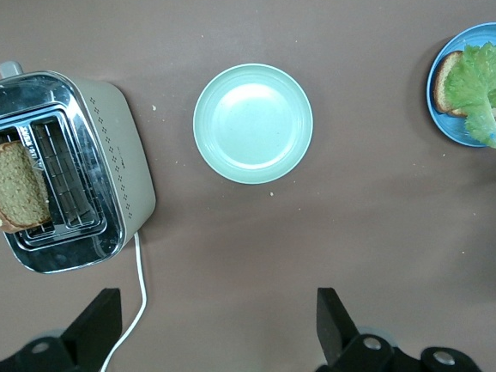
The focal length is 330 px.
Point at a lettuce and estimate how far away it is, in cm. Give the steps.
Location: (477, 83)
Opposite edges: (471, 136), (485, 44)
Apparent span = sqrt((485 - 471)^2 + (136 - 44)^2) = 93 px
Physical span: about 13.9 cm
Depth = focal length * physical span / apparent span = 330 * 13.9 / 93 = 49.3 cm
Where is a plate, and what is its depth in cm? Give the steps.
Location: (252, 118)
Opposite edges: (193, 123), (312, 123)
Apparent span = 312 - 193 = 119 px
Physical span: about 19.8 cm
Depth = focal length * physical span / apparent span = 330 * 19.8 / 119 = 54.9 cm
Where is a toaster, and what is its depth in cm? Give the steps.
Location: (73, 122)
Opposite edges: (27, 73), (102, 260)
Apparent span = sqrt((102 - 27)^2 + (260 - 73)^2) = 201 px
Physical span: about 24.4 cm
Depth = focal length * physical span / apparent span = 330 * 24.4 / 201 = 40.1 cm
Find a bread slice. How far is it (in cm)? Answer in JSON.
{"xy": [10, 191], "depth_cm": 38.4}
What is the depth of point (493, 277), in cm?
62.4
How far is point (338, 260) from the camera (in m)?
0.62
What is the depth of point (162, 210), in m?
0.60
